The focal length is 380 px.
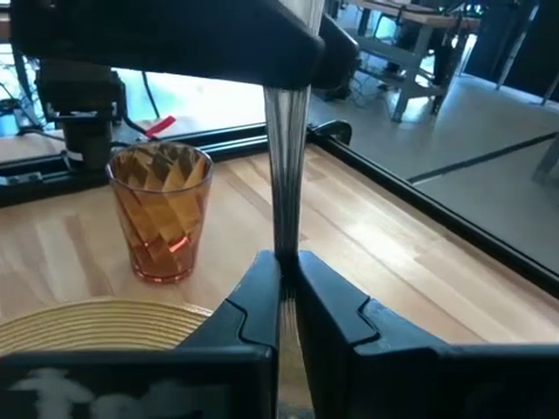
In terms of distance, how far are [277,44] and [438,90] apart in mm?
3798

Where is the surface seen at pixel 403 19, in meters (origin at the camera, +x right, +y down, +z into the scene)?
(1.001, -1.543, 3.104)

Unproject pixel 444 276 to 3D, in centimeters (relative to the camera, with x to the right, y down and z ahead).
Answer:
(18.1, 7.4, 42.8)

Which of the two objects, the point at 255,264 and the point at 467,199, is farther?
the point at 467,199

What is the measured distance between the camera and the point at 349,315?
71 millimetres

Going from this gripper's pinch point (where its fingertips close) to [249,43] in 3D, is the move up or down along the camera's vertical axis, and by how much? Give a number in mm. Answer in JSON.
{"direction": "up", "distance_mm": 54}

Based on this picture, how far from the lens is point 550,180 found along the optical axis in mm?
2677

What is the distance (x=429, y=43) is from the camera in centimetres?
321.2

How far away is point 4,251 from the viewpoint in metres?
0.35

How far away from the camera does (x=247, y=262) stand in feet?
1.30

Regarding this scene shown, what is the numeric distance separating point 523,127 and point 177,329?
4095 millimetres

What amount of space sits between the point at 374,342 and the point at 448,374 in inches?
0.92

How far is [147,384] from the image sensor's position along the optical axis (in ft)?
0.12

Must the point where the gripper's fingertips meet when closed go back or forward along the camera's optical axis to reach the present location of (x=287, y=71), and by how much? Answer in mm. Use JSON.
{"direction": "back", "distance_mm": 28}

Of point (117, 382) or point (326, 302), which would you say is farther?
point (326, 302)

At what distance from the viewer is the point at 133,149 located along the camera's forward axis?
0.33m

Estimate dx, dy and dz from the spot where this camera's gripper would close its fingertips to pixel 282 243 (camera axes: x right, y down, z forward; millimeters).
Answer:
(-4, -9, -9)

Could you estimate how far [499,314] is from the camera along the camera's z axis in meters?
0.39

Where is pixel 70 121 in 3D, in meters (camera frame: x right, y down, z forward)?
(-0.241, -0.101, 0.422)

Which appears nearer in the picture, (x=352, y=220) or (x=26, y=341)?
(x=26, y=341)

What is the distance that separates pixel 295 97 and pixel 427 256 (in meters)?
0.41

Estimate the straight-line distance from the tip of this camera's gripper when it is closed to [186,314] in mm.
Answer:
244

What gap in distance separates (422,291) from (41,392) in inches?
16.21

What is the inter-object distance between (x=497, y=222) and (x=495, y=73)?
2702 mm

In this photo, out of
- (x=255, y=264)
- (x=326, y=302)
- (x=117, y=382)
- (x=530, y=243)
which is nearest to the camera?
(x=117, y=382)

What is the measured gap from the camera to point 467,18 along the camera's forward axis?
126.59 inches

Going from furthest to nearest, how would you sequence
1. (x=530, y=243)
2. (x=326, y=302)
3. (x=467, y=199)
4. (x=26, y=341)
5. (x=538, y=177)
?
(x=538, y=177)
(x=467, y=199)
(x=530, y=243)
(x=26, y=341)
(x=326, y=302)
